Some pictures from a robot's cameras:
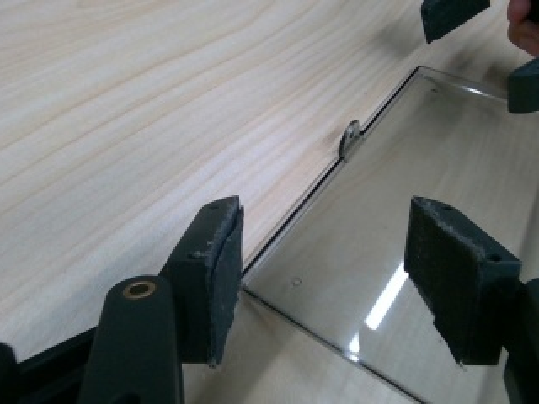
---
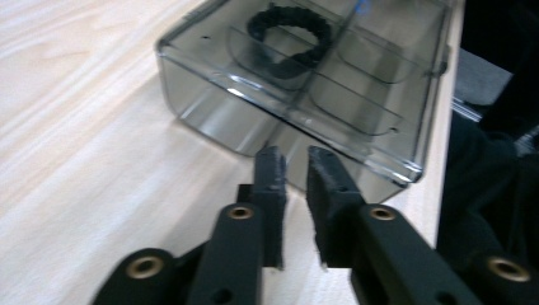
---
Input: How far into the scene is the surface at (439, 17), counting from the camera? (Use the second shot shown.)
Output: 205 millimeters
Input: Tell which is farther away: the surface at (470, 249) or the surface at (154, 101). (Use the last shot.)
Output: The surface at (470, 249)
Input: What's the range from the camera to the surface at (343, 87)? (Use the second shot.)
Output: 196 millimeters
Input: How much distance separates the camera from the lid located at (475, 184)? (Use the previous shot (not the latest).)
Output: 188 millimeters
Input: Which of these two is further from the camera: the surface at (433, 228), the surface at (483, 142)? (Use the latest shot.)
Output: The surface at (483, 142)
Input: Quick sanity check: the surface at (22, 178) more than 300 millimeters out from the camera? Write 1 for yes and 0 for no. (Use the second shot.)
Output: 0
